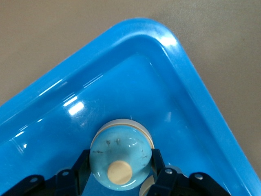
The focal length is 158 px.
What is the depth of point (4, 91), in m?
0.166
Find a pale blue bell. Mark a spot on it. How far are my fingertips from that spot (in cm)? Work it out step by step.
Where the fingertips would meet: pixel (121, 156), depth ~ 16.4 cm
Pale blue bell: pixel (119, 157), depth ~ 13.0 cm
Ahead = object depth - fingertip depth = 13.0 - 16.4 = -3.4 cm
Right of the fingertips ~ 0.1 cm
Down from the fingertips ~ -1.1 cm
Total distance = sqrt(ahead**2 + right**2 + down**2) = sqrt((-3.4)**2 + 0.1**2 + (-1.1)**2) = 3.6 cm
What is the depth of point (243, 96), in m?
0.157
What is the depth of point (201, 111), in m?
0.129
